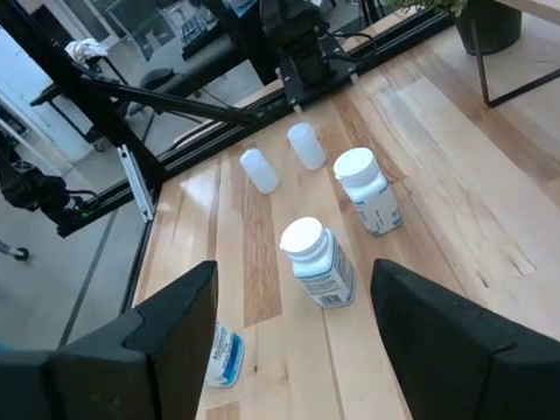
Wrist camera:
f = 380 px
Euclidean distance, fingertips → the small white-capped bottle at x=301, y=134, in cm? Leave out the unit. 41.7
you're the gripper. is the tiny bottle at x=322, y=267 less than 38 centimetres from your fingertips? Yes
